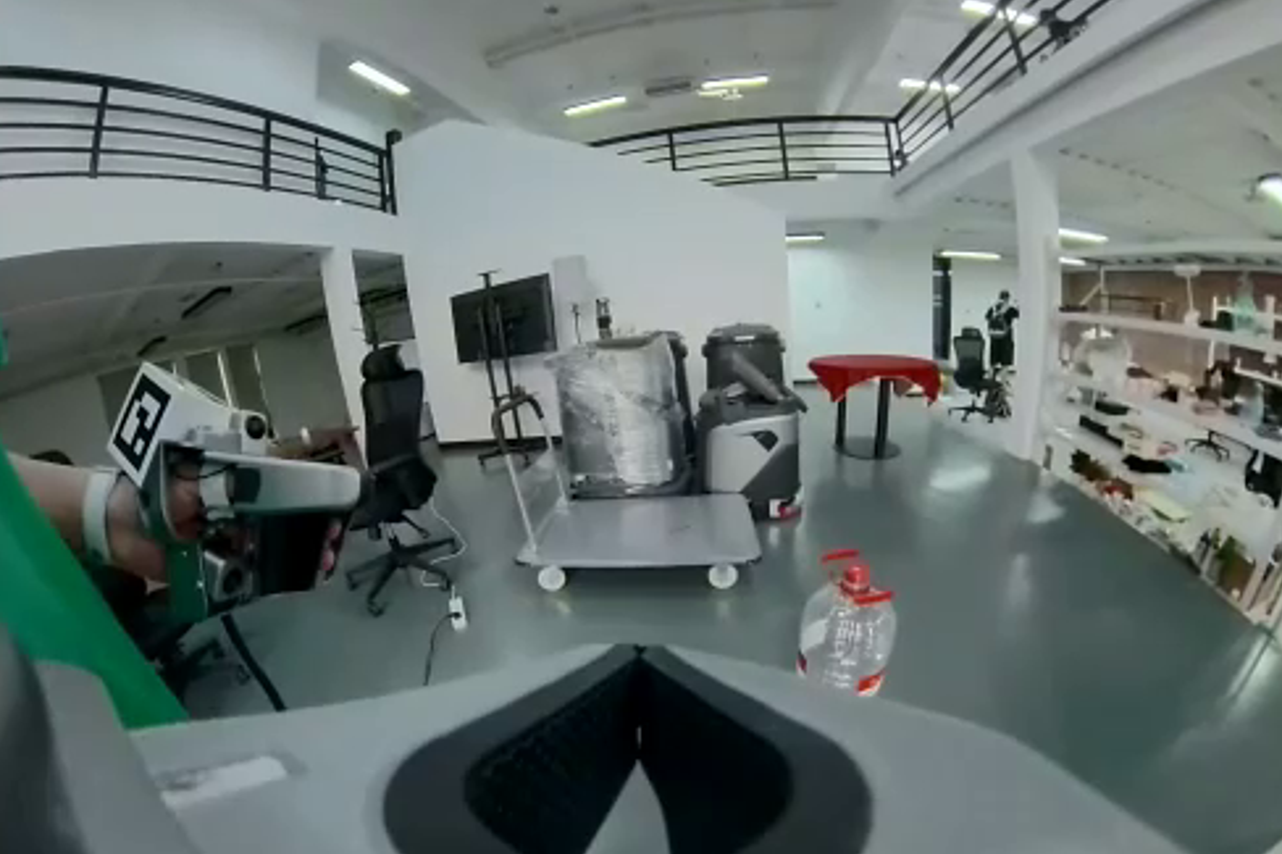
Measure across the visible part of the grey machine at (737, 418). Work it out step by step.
Physical size: about 51.8 cm
Edge pixels: (700, 417), (797, 422)
Size in pixels = sqrt((797 - 700)^2 + (422 - 417)^2) = 97 px
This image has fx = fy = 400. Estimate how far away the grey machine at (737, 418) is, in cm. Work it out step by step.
Distance from the camera = focal length * physical size / size in pixels = 400 * 51.8 / 97 = 213.6 cm
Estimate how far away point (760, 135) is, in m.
4.145
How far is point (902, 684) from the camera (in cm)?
106.1
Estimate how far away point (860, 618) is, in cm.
86.0
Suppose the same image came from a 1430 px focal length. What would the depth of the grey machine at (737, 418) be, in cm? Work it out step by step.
Distance from the camera = focal length * physical size / size in pixels = 1430 * 51.8 / 97 = 763.6 cm
